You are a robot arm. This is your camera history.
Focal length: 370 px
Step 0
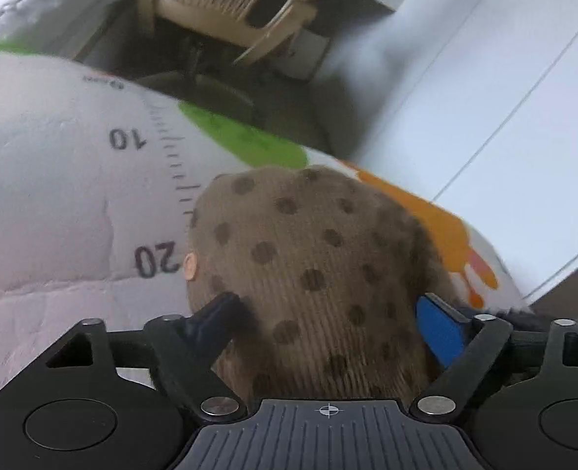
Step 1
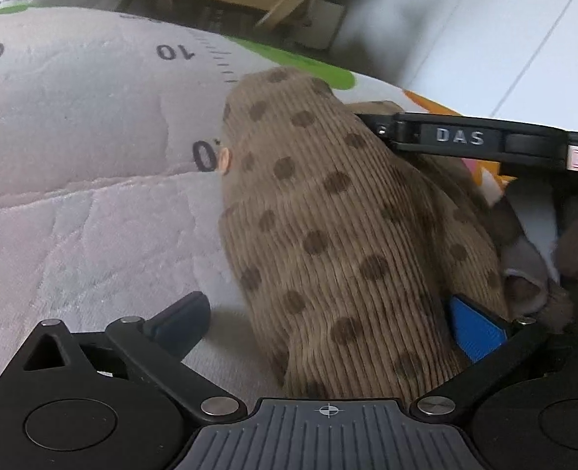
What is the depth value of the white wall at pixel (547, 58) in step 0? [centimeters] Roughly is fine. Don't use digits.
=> sixty-two centimetres
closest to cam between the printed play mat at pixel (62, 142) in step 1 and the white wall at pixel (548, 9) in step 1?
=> the printed play mat
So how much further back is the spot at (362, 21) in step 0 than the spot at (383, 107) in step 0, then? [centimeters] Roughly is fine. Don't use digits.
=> twenty-four centimetres
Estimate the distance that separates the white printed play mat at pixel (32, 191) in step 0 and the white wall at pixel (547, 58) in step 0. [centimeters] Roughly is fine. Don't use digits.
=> ninety-seven centimetres
